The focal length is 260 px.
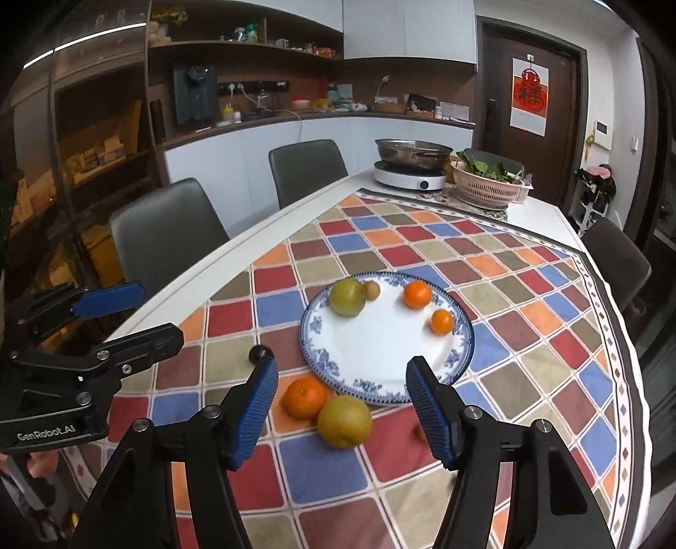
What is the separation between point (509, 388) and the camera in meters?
0.244

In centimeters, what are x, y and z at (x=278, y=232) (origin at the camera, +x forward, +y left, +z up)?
(55.2, 13.9, 12.9)

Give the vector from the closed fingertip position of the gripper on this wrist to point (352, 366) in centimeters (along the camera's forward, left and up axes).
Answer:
(15.1, -1.1, -4.6)

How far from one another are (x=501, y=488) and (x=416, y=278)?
0.310 meters

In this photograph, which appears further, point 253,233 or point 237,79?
point 237,79

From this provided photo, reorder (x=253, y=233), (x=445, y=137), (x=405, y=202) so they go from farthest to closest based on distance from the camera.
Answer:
(x=445, y=137), (x=405, y=202), (x=253, y=233)

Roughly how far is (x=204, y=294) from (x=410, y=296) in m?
0.322

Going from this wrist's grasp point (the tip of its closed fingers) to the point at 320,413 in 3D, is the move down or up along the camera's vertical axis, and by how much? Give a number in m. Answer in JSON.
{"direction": "down", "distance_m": 0.070}

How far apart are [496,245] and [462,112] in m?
1.728

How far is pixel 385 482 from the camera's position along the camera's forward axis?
0.598 ft

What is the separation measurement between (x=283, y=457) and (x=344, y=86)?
2540 millimetres

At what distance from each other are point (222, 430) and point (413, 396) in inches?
3.10

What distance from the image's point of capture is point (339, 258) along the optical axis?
460 mm

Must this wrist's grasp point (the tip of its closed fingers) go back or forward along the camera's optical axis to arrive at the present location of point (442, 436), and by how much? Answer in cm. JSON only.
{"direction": "back", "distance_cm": 5.9}

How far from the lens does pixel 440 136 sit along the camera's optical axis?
153.8 cm

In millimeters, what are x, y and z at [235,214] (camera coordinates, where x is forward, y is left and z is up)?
(1084, 486, 349)

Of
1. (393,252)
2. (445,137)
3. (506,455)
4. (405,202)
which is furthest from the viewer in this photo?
(445,137)

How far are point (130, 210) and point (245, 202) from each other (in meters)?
0.588

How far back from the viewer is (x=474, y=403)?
0.237 meters

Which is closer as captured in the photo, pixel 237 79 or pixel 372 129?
pixel 237 79

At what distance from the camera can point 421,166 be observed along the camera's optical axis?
2.302 feet

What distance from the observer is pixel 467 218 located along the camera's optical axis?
611 mm

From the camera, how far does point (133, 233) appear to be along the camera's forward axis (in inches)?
23.60

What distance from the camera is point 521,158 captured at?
161.6 cm

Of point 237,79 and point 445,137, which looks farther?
point 445,137

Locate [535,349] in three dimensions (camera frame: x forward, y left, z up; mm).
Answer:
(282, -267, -81)

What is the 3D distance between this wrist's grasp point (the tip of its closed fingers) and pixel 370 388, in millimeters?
139
